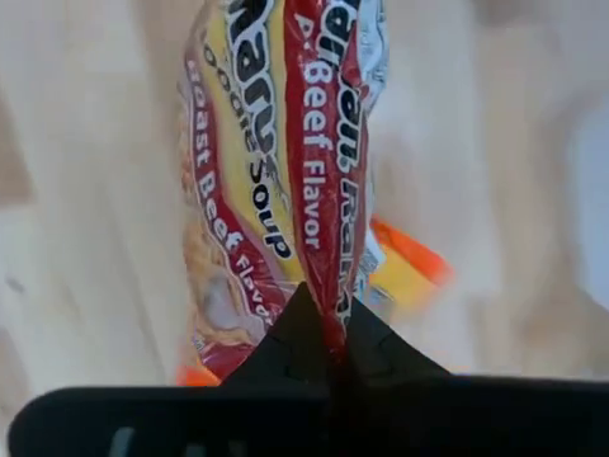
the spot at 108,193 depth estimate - 23 cm.
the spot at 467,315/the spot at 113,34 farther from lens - The spot at 467,315.
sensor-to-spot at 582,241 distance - 25 cm.
